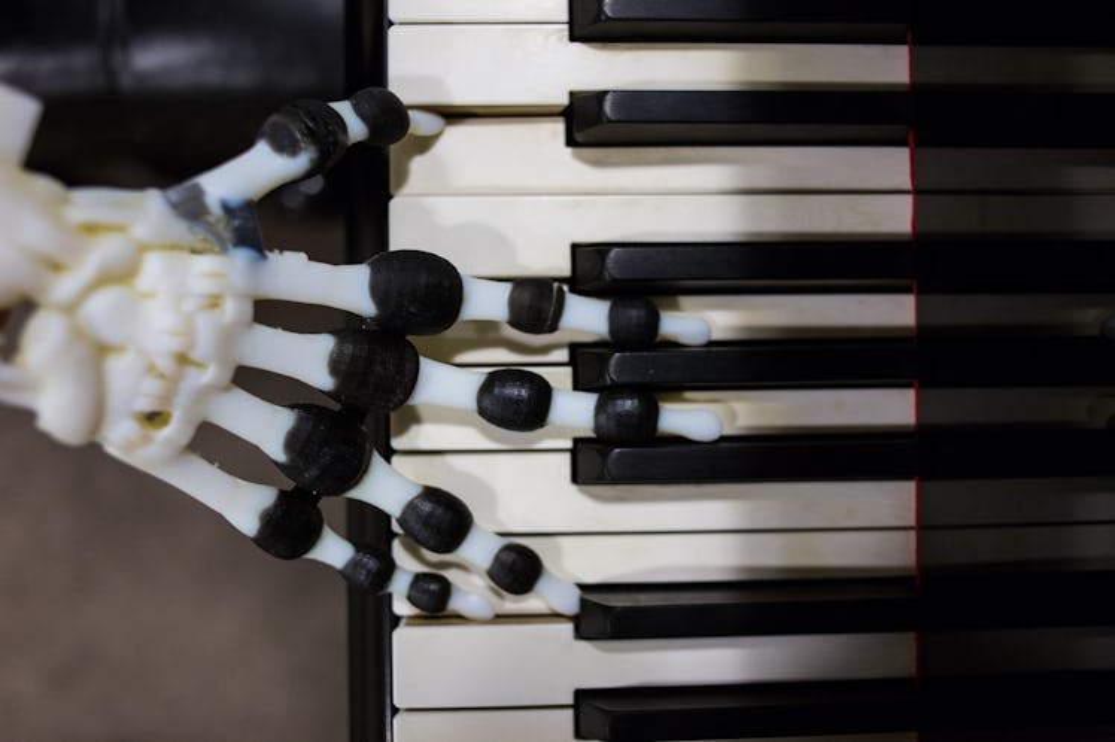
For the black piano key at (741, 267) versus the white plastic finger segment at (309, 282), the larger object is the black piano key.
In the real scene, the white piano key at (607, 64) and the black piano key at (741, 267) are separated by 7.0 cm, point to point.
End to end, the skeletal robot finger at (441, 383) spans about 13.3 cm.
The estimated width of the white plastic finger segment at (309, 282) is 1.1 cm.
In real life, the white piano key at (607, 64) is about 15.0 cm long.
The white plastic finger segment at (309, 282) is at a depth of 41.5 cm.
